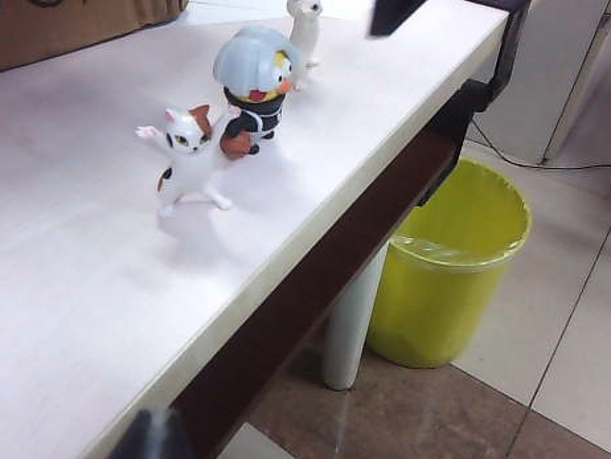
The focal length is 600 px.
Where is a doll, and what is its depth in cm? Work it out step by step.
Pixel: (255, 62)
Edges: (223, 151), (271, 29)
Size in the image = sqrt((271 - 223)^2 + (151 - 29)^2) = 131 px
Real size ≈ 6.2 cm
Distance from the camera = focal length * real size / size in the image = 600 * 6.2 / 131 = 28.4 cm
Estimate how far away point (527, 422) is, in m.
1.000
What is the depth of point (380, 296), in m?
1.003
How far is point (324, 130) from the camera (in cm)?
32.2
